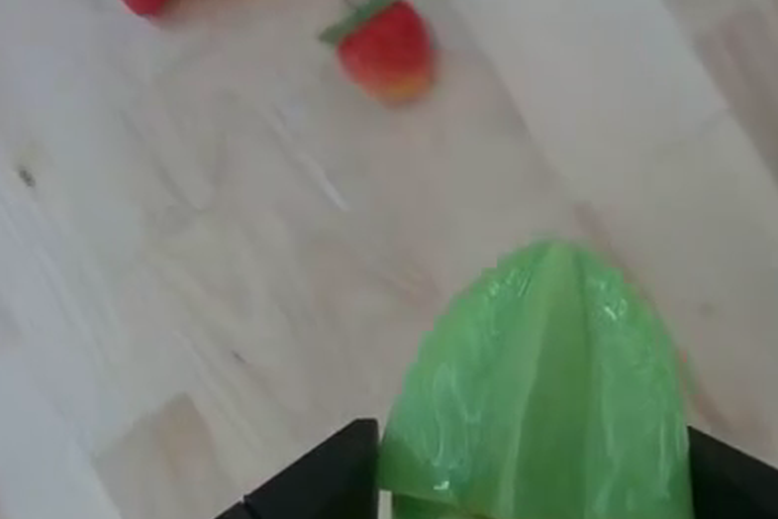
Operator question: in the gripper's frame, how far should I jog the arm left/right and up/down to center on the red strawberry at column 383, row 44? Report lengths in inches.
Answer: To center the red strawberry at column 383, row 44 on the tool axis, the gripper moves 1.4 in left and 2.9 in up.
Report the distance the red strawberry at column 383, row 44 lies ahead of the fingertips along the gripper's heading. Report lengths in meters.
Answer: Along where the gripper points, the separation between its tips and the red strawberry at column 383, row 44 is 0.095 m.
